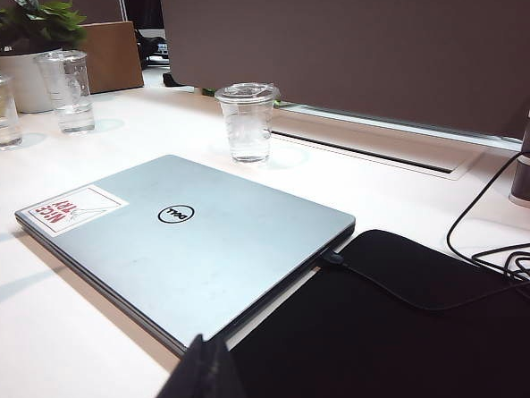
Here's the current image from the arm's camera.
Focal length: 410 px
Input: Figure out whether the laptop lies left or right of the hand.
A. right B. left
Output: B
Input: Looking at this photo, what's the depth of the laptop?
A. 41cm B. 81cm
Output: A
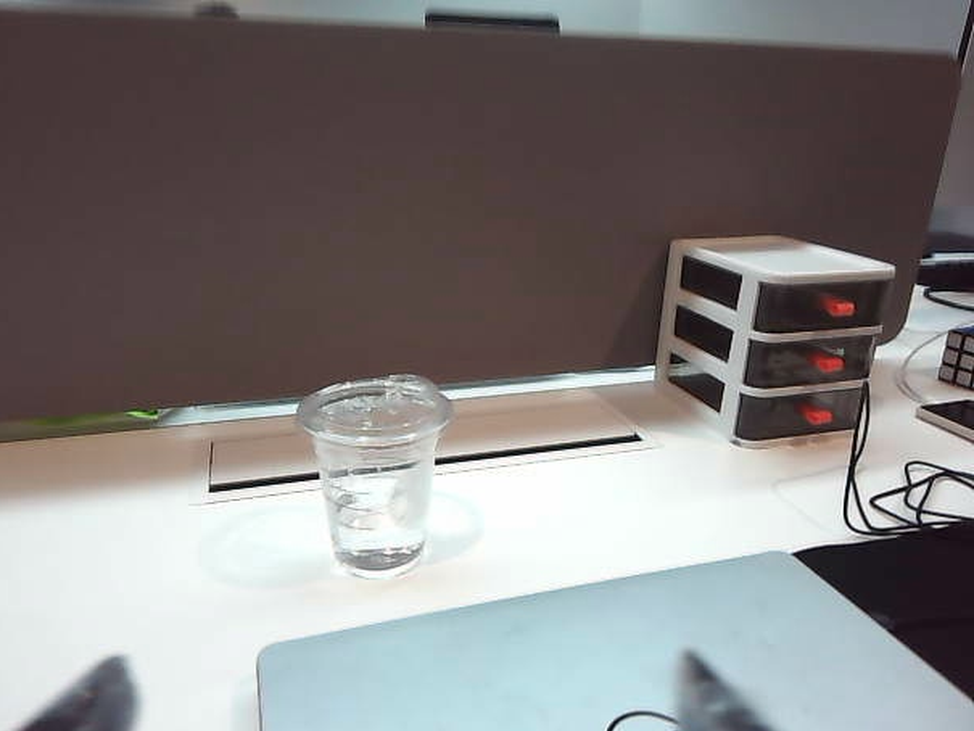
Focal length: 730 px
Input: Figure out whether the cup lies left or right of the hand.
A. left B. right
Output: A
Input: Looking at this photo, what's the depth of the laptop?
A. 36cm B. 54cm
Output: A
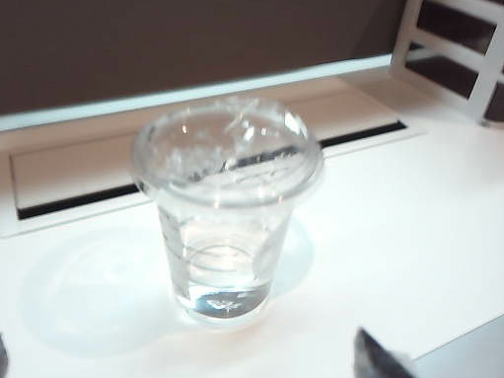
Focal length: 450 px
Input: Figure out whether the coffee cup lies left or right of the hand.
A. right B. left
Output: A
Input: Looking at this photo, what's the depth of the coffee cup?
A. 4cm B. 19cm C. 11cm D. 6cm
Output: B
